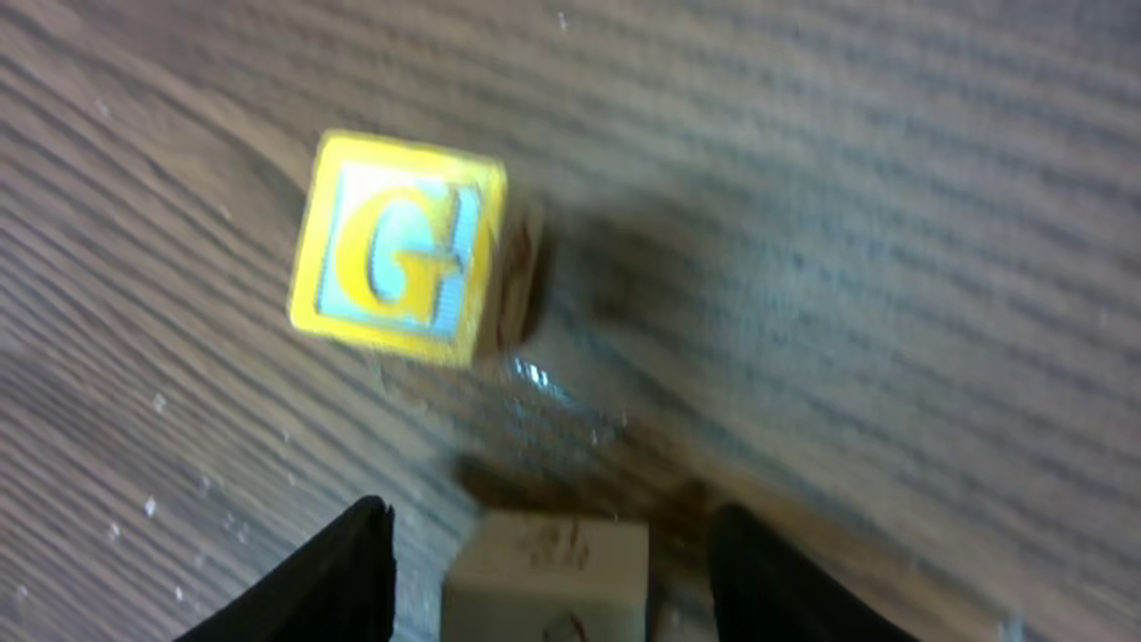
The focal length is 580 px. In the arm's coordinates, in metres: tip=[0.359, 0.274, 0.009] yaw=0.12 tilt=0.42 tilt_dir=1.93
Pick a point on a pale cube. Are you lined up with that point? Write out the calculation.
Pale cube: pixel (544, 575)
Going straight down, the gripper lands at: (563, 530)
Error right in the image ≈ -0.001 m
Error up in the image ≈ -0.003 m
Image right, in the arm's axes = (cos(yaw), sin(yaw)) = (cos(0.12), sin(0.12)) = (0.993, 0.120)
Image up, in the arm's axes = (-sin(yaw), cos(yaw)) = (-0.120, 0.993)
Move = error right × image right + error up × image up = -0.001 × (0.993, 0.120) + (-0.003) × (-0.120, 0.993) = (-0.001, -0.003) m
Target = tip + move = (0.359, 0.274) + (-0.001, -0.003) = (0.358, 0.271) m
Length of the move = √((-0.001)² + (-0.003)²) = 0.003 m
Lined up (within 0.02 m)? 0.003 < 0.02, so yes
